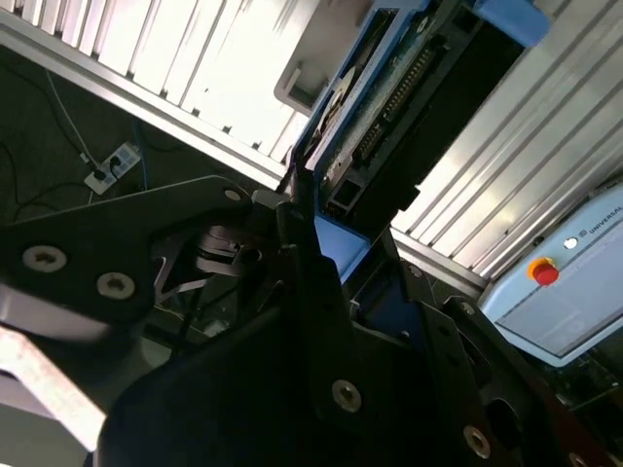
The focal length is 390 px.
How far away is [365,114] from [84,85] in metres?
0.424

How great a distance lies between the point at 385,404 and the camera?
7.7 centimetres

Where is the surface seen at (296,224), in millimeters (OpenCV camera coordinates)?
(-4, -2, 112)

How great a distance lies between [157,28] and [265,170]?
19.6 cm

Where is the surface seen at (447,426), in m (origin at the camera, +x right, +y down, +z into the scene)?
(0.026, 0.037, 0.071)

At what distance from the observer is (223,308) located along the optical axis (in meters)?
1.697

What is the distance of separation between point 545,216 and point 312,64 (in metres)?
0.376

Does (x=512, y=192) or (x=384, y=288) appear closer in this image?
(x=384, y=288)

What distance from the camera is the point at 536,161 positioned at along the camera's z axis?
48.5cm

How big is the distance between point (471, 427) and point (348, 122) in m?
0.113

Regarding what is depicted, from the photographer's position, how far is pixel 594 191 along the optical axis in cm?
49.5

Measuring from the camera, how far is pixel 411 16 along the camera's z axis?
128 millimetres

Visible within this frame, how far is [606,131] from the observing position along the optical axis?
465 mm

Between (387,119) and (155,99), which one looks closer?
(387,119)

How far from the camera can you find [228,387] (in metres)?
0.066

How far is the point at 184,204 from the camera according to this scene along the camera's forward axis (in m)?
0.098

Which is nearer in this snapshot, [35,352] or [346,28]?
[35,352]

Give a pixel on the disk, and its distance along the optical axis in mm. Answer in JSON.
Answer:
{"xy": [388, 98], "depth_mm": 121}
